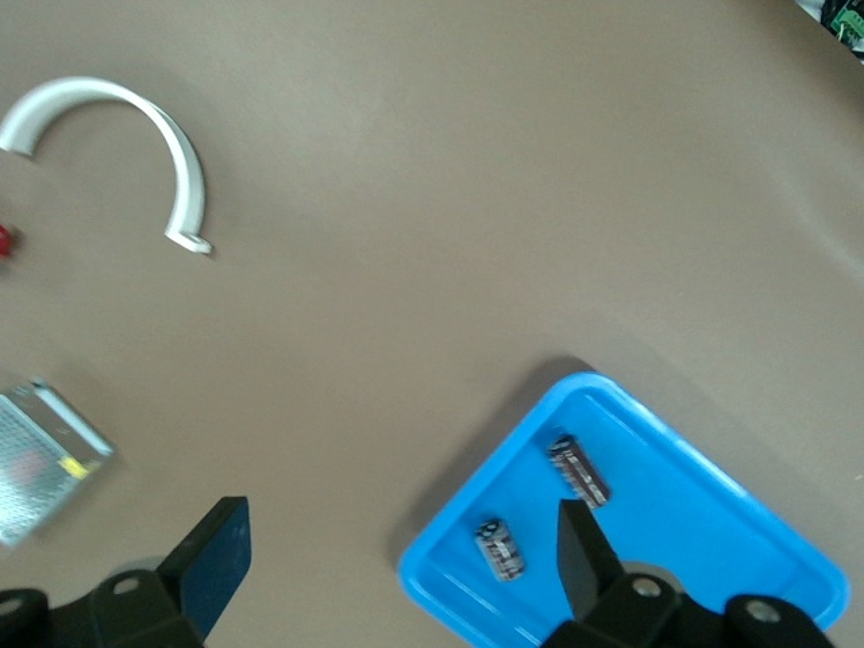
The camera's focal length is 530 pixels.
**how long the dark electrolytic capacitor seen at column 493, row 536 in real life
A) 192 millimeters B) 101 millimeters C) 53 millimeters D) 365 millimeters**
C

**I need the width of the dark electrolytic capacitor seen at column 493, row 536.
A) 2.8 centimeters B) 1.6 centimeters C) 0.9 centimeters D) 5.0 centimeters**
A

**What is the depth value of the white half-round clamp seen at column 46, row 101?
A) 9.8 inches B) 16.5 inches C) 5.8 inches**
B

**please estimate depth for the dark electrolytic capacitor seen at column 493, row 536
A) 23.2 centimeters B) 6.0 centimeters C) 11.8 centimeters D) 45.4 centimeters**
D

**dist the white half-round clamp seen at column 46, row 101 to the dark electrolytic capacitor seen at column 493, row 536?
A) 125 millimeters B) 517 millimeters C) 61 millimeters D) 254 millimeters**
B

